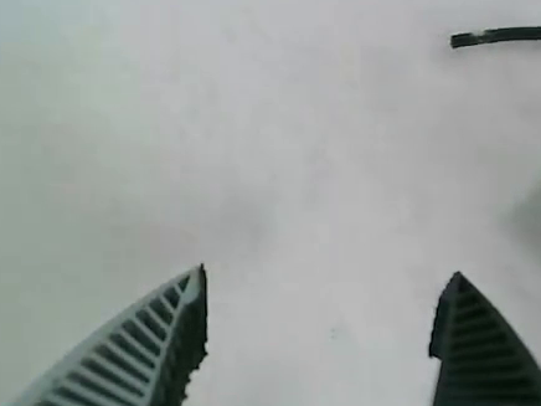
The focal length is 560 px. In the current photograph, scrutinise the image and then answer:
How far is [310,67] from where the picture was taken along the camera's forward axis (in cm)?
20.1

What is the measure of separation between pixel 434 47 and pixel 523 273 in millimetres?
80

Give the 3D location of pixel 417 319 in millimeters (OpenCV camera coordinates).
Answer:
(48, 38, 190)

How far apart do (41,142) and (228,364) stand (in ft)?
0.371

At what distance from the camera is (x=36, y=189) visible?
0.218m

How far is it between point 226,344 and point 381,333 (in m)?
0.054

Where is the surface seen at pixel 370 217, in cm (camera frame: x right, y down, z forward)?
(3.4, 0.5, 19.4)

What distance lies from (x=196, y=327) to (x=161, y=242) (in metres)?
0.096

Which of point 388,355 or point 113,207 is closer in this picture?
point 388,355

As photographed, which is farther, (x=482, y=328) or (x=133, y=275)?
(x=133, y=275)

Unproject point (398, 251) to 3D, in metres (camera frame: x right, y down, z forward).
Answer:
(0.043, 0.016, 0.192)

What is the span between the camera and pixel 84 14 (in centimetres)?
21.8

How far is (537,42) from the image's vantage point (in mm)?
187

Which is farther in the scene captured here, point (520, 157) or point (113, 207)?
point (113, 207)

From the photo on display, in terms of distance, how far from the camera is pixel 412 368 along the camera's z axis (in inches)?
7.44

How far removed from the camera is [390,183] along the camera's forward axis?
194 millimetres

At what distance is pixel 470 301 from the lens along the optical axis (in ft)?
0.355

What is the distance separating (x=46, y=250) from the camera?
216 mm

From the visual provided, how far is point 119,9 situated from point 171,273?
105mm

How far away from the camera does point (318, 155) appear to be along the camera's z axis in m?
0.198

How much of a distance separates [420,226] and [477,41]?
0.064 m

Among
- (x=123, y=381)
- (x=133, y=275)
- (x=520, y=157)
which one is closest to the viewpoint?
(x=123, y=381)

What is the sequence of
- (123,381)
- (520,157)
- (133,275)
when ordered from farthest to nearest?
1. (133,275)
2. (520,157)
3. (123,381)
